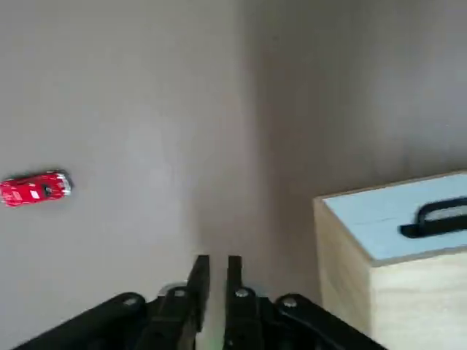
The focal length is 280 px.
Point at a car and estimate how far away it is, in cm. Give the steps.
Pixel: (35, 188)
Edges: (33, 173), (38, 202)
Size in the image = sqrt((38 - 33)^2 + (202 - 173)^2) = 29 px
Real size ≈ 4.9 cm
Depth = focal length * real size / size in the image = 280 * 4.9 / 29 = 47.3 cm
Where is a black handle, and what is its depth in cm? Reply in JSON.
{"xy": [438, 213], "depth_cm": 34.3}
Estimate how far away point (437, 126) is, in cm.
46.6
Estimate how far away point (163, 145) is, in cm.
46.1
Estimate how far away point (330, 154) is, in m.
0.477
